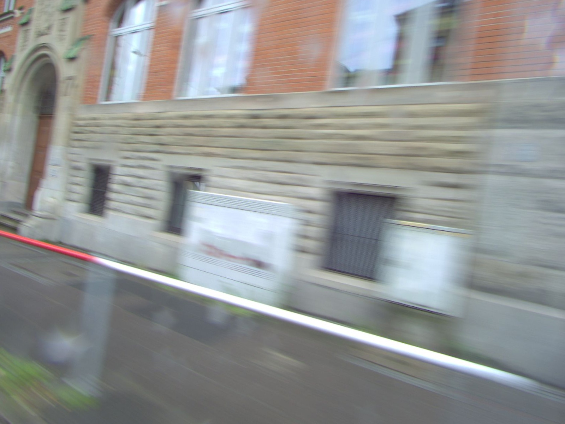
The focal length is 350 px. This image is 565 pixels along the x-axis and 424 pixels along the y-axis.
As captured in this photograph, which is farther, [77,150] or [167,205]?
[77,150]

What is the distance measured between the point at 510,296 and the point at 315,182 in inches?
114

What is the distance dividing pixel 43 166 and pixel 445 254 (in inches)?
469

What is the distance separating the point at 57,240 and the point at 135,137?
11.8 feet

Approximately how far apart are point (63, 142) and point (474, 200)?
9584mm

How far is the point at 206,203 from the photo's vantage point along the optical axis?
5794 mm

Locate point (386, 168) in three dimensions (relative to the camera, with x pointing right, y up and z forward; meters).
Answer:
(1.46, 0.59, 4.95)

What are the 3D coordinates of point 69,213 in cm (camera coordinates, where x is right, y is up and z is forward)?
(-549, -3, 885)

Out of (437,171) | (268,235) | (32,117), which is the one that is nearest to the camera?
(437,171)

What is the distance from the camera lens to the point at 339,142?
17.6 feet

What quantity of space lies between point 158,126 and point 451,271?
20.4 ft

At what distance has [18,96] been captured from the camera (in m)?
11.1

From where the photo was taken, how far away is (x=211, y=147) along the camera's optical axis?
21.8 feet

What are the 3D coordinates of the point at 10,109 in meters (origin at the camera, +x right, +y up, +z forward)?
(-8.74, 3.18, 11.09)

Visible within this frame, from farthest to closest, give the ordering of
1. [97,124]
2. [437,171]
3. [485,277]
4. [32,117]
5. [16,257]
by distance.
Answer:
1. [32,117]
2. [97,124]
3. [16,257]
4. [437,171]
5. [485,277]

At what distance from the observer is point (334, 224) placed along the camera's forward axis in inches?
220

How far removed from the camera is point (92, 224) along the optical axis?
27.2 feet

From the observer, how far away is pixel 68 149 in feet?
30.2

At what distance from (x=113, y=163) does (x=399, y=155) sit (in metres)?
6.57

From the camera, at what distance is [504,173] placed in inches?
164

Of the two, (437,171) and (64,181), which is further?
(64,181)

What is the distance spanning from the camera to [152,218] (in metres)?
7.24
